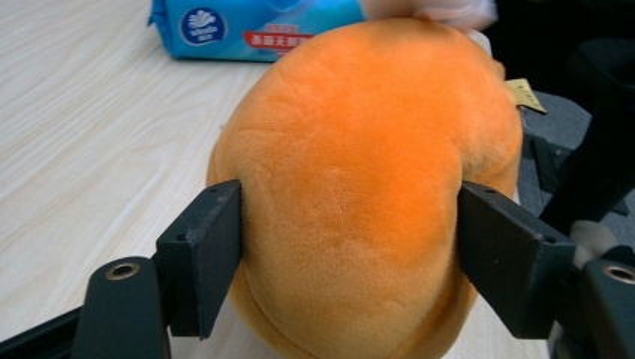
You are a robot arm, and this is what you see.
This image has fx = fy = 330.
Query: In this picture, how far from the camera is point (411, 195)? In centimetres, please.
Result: 7.6 centimetres or so.
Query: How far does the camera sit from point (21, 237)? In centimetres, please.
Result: It's about 16.2 centimetres away.
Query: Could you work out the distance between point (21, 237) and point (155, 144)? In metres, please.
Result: I get 0.084 metres.
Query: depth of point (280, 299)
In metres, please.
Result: It's roughly 0.080 metres from the lens.
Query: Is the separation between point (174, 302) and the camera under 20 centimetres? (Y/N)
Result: Y
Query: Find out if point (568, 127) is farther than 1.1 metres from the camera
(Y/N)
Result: Y
